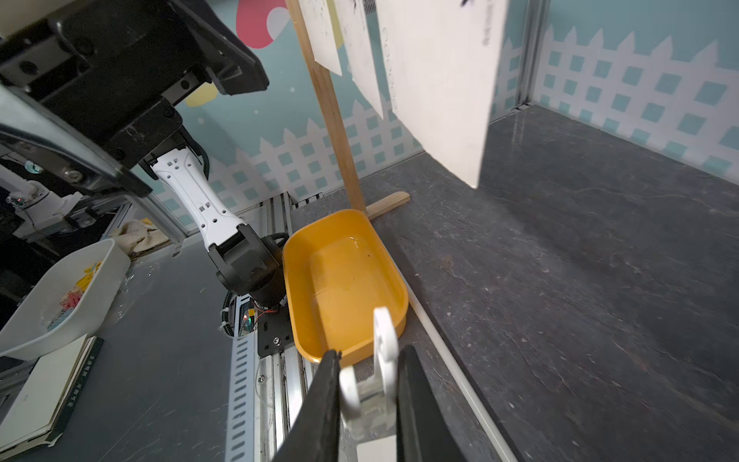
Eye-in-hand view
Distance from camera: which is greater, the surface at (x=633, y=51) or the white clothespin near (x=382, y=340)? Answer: The surface at (x=633, y=51).
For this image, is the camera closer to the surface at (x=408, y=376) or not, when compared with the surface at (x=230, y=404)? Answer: Yes.
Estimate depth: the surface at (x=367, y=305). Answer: 0.417 m.
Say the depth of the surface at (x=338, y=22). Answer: 0.215 m.
